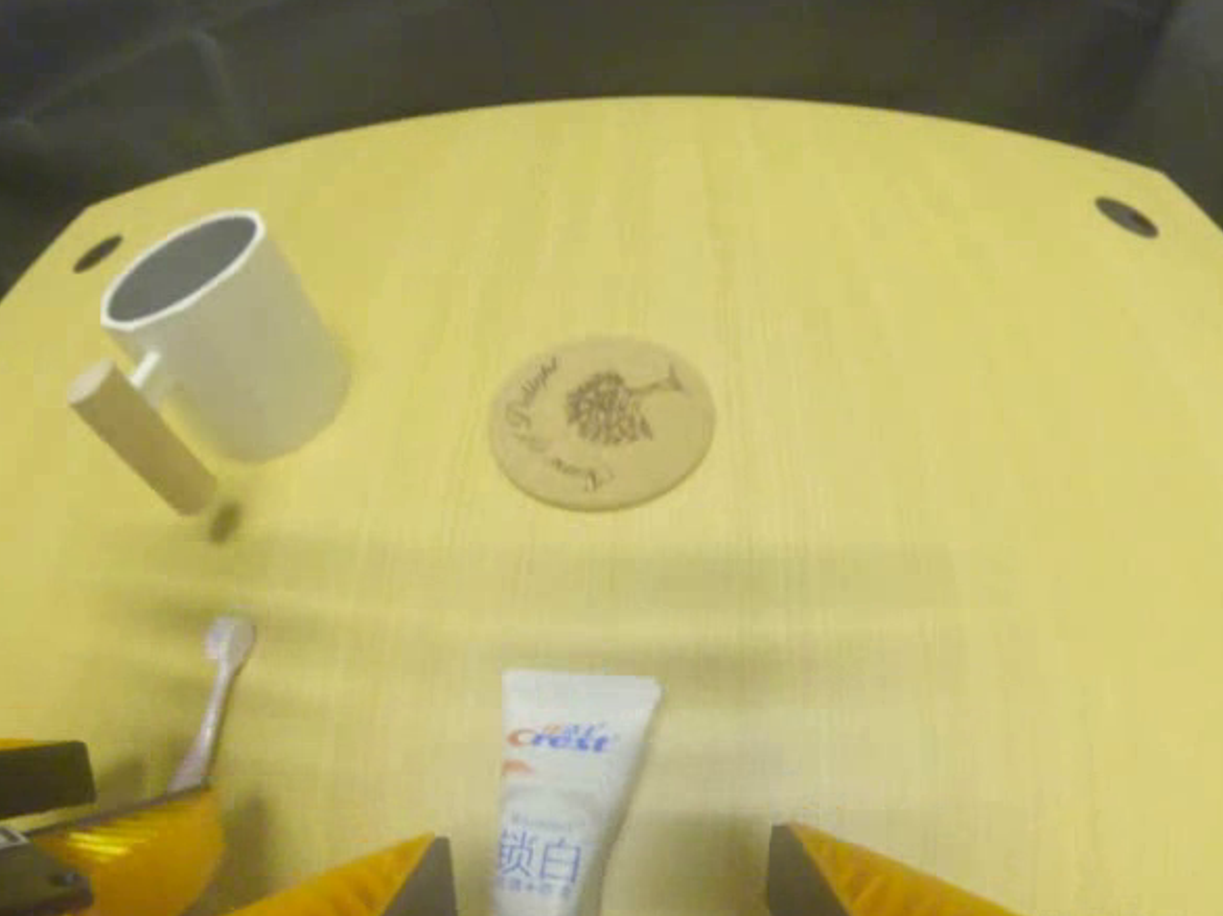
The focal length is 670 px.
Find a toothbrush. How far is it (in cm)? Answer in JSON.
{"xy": [226, 643], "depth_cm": 23.4}
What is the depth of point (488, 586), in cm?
24.5
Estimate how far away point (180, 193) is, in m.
0.464
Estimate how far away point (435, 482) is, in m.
0.269
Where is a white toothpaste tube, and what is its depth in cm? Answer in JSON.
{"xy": [569, 716], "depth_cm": 20.4}
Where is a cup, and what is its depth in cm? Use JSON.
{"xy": [216, 329], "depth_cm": 20.7}
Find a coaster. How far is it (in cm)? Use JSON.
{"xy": [607, 402], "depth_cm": 27.9}
